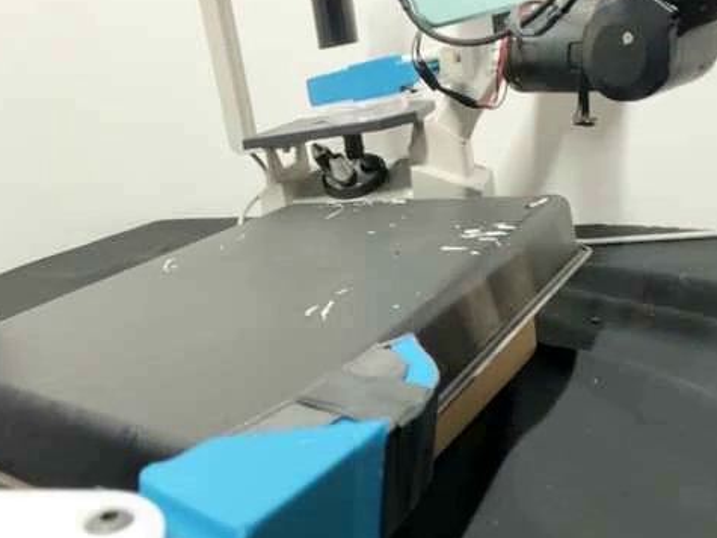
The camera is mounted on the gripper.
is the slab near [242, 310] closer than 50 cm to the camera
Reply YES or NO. YES
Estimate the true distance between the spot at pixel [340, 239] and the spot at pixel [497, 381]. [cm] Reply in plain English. The direct distance between the spot at pixel [340, 239] and the spot at pixel [497, 381] works out to 13.4 cm.
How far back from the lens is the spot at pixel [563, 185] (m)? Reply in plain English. Looking through the camera, the spot at pixel [563, 185] is about 0.769 m away.
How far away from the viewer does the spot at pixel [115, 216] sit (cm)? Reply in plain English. From the lens, the spot at pixel [115, 216] is about 117.5 cm away.
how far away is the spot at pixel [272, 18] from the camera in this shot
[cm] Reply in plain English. From the lens, the spot at pixel [272, 18] is about 91.5 cm away.
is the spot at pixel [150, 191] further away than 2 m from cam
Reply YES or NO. NO
